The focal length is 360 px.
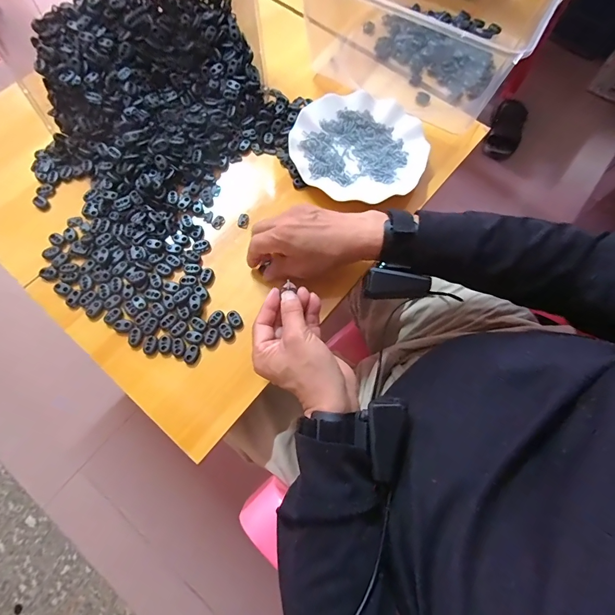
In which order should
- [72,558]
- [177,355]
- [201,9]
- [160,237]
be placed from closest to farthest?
[177,355]
[160,237]
[201,9]
[72,558]

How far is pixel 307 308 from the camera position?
384mm

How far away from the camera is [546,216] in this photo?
1.12 metres

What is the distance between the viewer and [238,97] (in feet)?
1.65

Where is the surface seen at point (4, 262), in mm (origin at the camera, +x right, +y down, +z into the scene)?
(-368, -55, 435)

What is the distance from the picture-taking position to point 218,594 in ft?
2.41

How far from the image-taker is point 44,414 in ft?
2.61

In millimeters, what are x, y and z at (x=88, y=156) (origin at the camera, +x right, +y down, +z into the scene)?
(-294, -203, 482)

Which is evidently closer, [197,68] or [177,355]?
[177,355]

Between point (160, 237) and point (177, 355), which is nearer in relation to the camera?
point (177, 355)

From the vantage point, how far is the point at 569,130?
137.5 centimetres

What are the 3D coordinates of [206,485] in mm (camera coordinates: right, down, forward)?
(-227, 400, 805)

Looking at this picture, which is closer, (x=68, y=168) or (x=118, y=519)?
(x=68, y=168)

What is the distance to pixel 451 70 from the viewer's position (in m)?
0.56

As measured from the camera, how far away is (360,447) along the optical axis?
1.028ft

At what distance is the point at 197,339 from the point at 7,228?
292 millimetres

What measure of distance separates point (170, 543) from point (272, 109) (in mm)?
861

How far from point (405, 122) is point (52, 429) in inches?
36.68

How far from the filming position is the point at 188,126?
485 mm

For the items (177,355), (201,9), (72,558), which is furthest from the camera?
(72,558)

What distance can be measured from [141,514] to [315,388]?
0.70 m

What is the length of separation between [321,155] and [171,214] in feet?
0.70

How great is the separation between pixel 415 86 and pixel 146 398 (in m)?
0.59
